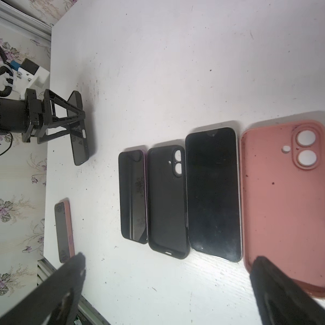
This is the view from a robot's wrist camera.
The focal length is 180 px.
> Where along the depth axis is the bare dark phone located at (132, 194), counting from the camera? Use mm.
318 millimeters
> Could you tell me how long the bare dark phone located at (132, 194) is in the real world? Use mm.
151 millimeters
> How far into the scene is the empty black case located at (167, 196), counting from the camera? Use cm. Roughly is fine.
27 centimeters
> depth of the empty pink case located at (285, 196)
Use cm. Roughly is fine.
18 centimeters
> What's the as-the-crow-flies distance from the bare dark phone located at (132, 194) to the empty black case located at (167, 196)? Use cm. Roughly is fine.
8 centimeters
